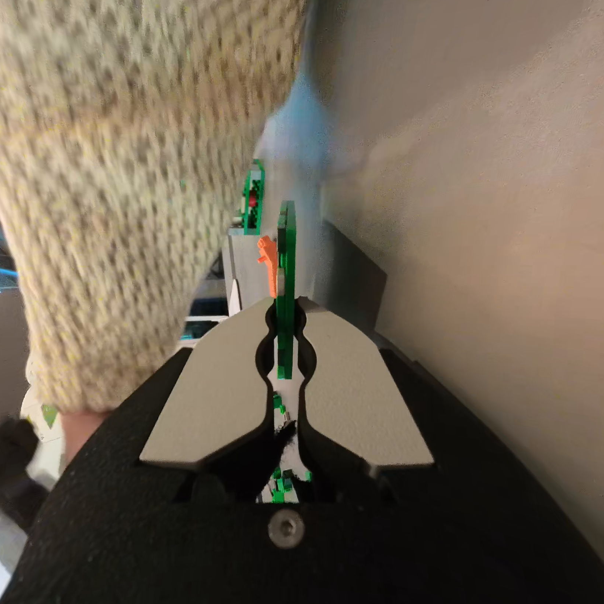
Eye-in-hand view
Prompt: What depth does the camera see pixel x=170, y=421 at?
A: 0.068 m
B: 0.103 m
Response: A

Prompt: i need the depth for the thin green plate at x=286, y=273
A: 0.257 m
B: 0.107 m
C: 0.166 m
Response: B

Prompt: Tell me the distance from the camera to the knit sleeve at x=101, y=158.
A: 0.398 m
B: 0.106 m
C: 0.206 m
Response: B

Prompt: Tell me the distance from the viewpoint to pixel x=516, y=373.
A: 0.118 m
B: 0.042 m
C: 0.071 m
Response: C

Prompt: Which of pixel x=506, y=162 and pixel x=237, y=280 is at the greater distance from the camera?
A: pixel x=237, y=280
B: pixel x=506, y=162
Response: A

